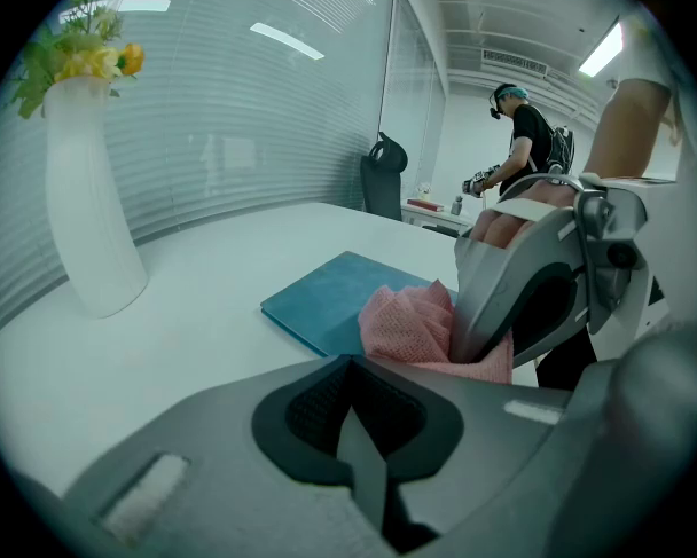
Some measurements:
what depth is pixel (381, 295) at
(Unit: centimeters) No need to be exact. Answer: ~12 centimeters.
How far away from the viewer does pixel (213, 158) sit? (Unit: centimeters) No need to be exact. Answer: ~31 centimeters.
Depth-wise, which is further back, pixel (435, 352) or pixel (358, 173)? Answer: Pixel (358, 173).
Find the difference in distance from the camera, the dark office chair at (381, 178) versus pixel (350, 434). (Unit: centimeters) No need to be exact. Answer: ~72 centimeters.
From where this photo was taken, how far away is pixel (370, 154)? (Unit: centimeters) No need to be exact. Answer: ~79 centimeters.
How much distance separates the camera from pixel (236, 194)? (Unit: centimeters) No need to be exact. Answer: ~41 centimeters.
